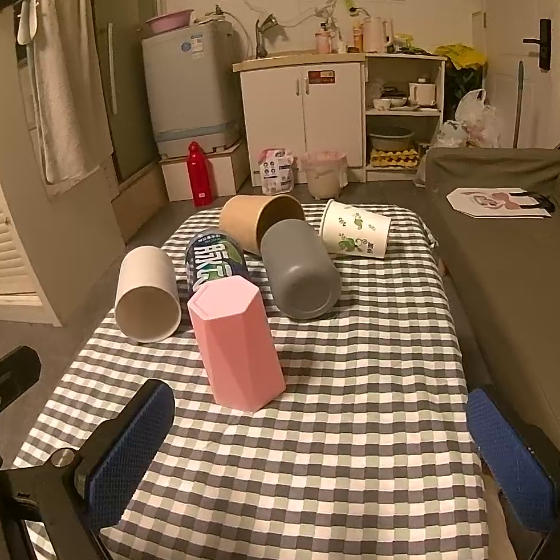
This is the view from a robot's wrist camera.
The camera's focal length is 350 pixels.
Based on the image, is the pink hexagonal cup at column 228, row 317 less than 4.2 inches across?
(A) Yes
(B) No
(A) Yes
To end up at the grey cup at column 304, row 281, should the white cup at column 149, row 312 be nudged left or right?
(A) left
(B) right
(B) right
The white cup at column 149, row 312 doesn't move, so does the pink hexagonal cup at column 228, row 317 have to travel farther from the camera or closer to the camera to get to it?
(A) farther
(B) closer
(A) farther
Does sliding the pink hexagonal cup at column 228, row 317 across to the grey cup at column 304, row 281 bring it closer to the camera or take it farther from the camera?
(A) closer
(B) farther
(B) farther
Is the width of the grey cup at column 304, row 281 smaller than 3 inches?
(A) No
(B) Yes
(B) Yes
